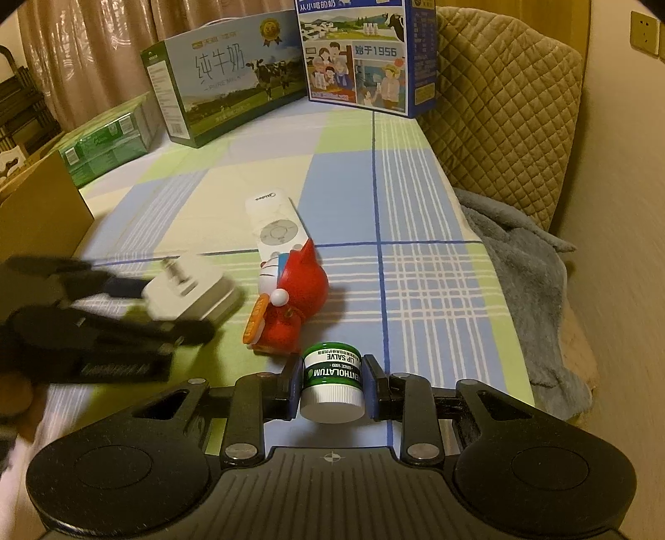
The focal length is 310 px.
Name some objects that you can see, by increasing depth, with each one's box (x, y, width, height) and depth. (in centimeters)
1. red toy figurine: [243, 239, 86, 116], 17.7 cm
2. white remote control: [246, 189, 63, 72], 25.3 cm
3. blue milk carton box: [296, 0, 141, 117], 36.8 cm
4. green milk carton box: [141, 10, 165, 137], 38.5 cm
5. green tissue pack: [56, 92, 107, 96], 42.5 cm
6. gray cloth: [455, 189, 137, 231], 49.1 cm
7. brown quilted chair: [418, 7, 165, 223], 49.4 cm

